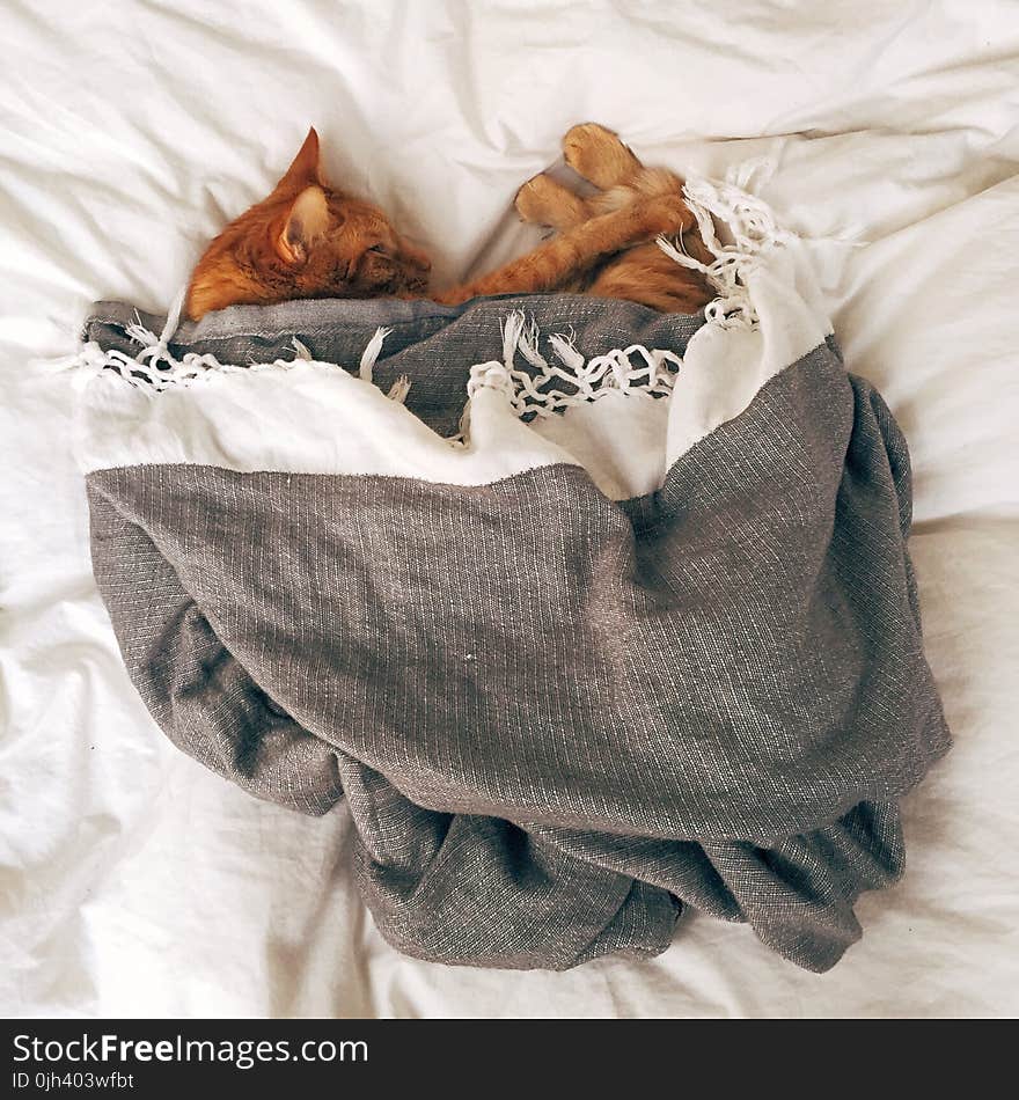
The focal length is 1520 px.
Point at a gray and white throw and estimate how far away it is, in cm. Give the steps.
Location: (528, 601)
Endpoints: (77, 441), (945, 747)
Size in the image = √((945 − 77)² + (747 − 441)²) = 920 px
Real size ≈ 45.0 cm
Distance from the camera = focal length × real size / size in the image = 1520 × 45.0 / 920 = 74.3 cm
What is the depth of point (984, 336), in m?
0.804
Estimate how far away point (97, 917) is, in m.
0.755
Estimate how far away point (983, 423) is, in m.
0.803
